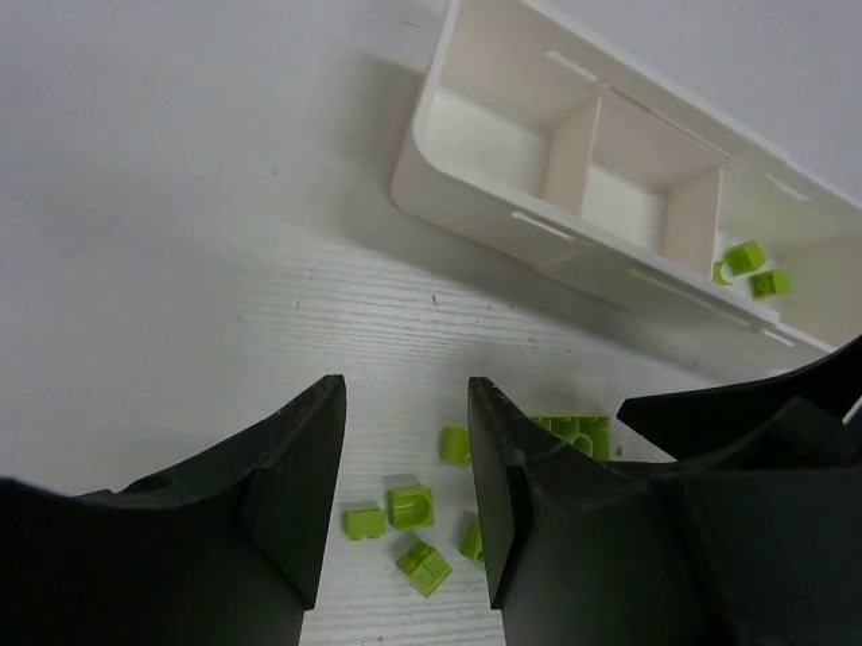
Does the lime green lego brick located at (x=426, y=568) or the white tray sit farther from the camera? The white tray is more distant.
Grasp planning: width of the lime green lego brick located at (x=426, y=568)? It's about 2.0 cm across.
